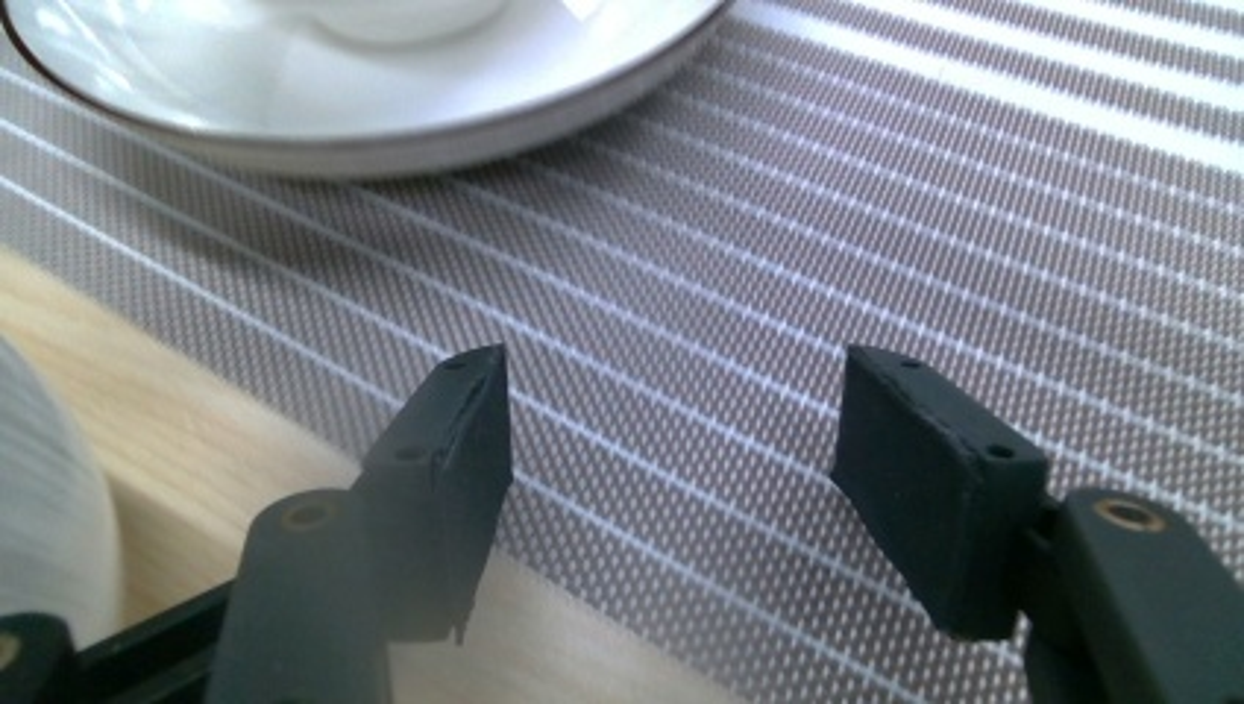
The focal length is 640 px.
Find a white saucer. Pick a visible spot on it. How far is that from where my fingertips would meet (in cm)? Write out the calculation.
Where the fingertips would meet: at (670, 387), depth ≈ 11.2 cm
White saucer: at (291, 98), depth ≈ 15.0 cm
Forward = object depth − fingertip depth = 15.0 − 11.2 = 3.8 cm
Right of the fingertips ≈ -8.7 cm
Down from the fingertips ≈ -6.6 cm
Total distance = √(forward² + right² + down²) = √(3.8² + (-8.7)² + (-6.6)²) = 11.6 cm
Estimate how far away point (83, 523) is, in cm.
7.5
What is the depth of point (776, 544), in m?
0.107
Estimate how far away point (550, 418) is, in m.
0.119
